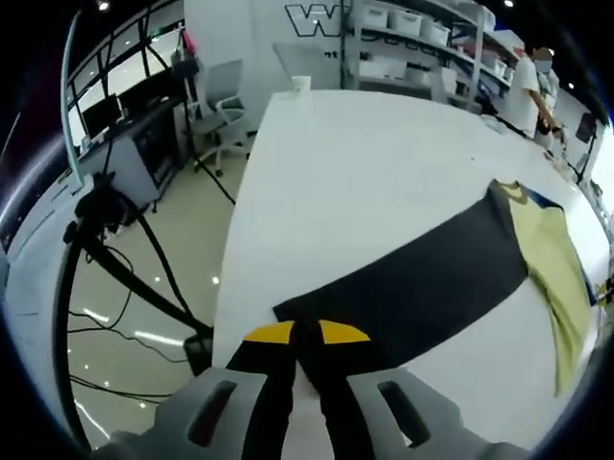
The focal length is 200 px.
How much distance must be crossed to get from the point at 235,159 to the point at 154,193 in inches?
34.41

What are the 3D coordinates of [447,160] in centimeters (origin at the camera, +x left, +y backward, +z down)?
(-28.3, -32.6, -14.2)

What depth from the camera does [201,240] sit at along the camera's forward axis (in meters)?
1.240

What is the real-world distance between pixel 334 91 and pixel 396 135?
0.464 metres

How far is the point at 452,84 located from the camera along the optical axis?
1399 mm

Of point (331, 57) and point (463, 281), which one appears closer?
point (463, 281)

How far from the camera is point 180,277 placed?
105.7 cm

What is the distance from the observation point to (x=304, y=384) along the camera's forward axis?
4.93 inches

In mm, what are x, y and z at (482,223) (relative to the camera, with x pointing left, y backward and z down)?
(-255, -215, -9)

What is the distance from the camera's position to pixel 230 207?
1.430m

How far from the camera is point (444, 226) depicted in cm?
21.6

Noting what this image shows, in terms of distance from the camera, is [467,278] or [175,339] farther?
[175,339]

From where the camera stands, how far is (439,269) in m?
0.180

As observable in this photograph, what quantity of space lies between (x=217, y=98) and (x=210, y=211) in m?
1.102

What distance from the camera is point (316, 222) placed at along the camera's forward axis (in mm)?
231

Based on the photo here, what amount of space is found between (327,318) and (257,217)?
142mm

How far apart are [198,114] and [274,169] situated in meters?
2.285

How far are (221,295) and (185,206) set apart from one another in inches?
62.95

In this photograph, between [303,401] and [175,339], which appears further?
[175,339]

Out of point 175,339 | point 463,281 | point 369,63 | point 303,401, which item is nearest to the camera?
point 303,401

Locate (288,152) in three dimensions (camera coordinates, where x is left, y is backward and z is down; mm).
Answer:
(33, -341, -136)

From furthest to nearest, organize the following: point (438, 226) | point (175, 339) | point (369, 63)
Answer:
1. point (369, 63)
2. point (175, 339)
3. point (438, 226)

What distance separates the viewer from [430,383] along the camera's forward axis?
0.111 m
